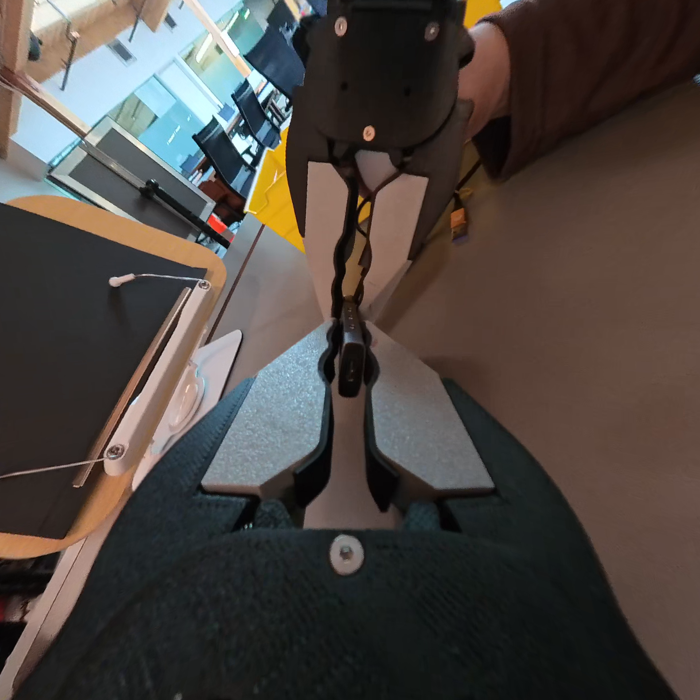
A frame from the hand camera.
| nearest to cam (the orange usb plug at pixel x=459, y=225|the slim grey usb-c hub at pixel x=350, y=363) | The slim grey usb-c hub |
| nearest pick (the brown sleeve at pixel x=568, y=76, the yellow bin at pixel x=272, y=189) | The brown sleeve |
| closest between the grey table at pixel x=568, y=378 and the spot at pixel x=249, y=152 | The grey table at pixel x=568, y=378 |
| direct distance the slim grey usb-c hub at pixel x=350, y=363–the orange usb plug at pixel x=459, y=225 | 19.9 cm |
